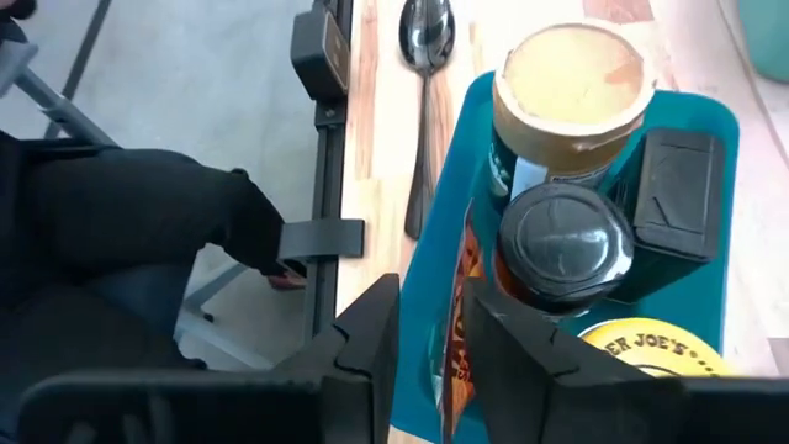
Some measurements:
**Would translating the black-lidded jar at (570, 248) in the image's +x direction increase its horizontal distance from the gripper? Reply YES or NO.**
YES

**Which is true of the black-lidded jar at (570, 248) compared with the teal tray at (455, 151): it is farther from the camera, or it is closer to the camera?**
closer

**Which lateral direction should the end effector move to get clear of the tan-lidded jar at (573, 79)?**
left

